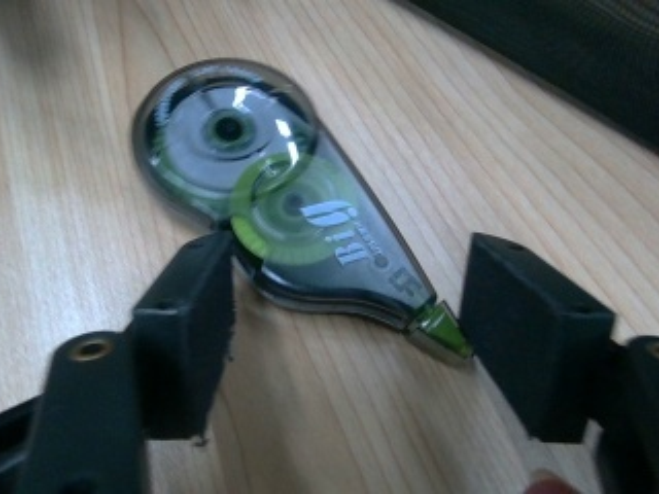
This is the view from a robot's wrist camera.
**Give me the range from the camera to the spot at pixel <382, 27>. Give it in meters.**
0.158

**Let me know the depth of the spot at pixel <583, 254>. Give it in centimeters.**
12.5

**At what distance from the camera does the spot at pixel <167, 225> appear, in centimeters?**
11.4

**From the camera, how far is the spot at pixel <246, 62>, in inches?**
4.7

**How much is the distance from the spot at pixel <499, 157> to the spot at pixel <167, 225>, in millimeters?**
98

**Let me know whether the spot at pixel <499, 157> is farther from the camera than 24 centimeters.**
no

